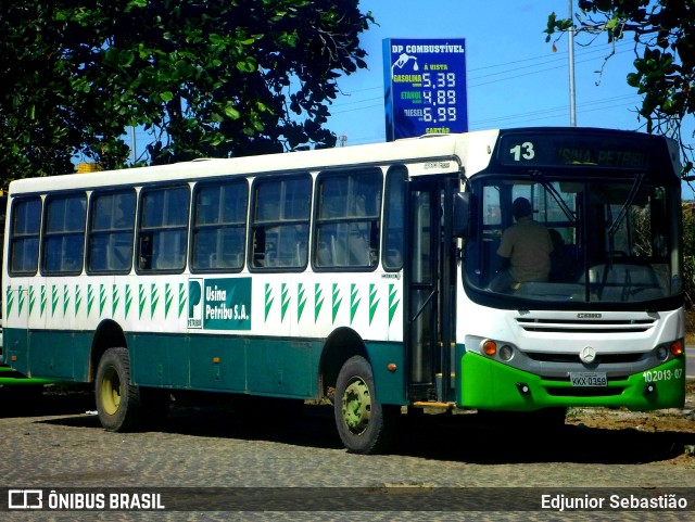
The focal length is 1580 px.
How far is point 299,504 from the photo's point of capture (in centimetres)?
1130

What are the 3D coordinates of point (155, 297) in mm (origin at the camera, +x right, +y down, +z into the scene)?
(-2246, 433, 18516)

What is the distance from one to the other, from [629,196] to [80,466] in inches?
222

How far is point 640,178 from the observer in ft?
48.6

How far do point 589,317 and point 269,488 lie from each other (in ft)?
11.7

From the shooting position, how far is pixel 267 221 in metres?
17.0

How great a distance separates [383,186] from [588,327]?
8.26 feet

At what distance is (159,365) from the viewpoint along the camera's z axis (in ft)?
60.3

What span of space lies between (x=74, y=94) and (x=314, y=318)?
1047 cm

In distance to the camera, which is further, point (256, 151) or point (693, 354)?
point (693, 354)

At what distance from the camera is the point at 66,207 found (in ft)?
66.7

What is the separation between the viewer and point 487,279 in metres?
14.2

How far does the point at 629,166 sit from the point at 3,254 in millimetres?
10084

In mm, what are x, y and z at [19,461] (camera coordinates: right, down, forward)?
(-3083, 1885, 14828)

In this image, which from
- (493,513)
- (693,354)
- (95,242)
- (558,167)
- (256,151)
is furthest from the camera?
(693,354)

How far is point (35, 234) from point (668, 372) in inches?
379

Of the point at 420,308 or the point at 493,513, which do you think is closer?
the point at 493,513

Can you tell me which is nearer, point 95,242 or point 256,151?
point 95,242

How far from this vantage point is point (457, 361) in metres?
14.3

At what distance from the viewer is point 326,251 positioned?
16.1 metres

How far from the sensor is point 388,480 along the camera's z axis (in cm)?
1283

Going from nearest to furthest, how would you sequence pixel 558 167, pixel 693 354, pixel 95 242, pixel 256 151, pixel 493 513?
pixel 493 513 → pixel 558 167 → pixel 95 242 → pixel 256 151 → pixel 693 354

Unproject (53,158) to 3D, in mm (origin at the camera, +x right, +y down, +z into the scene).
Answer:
(-5011, -1741, 26953)
